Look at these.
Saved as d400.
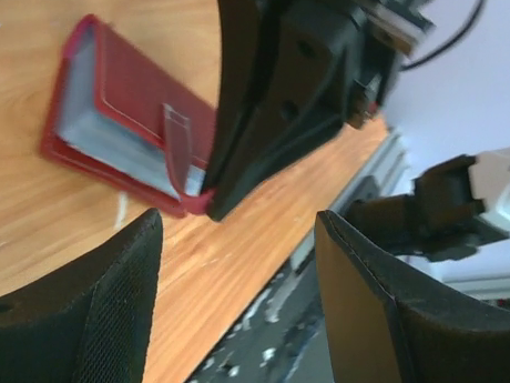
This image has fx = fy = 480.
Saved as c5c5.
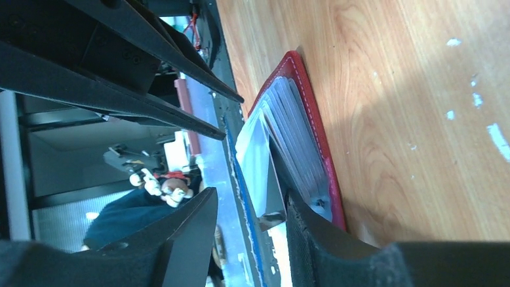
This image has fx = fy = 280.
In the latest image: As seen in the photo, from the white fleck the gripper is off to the left.
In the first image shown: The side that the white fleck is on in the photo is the left.
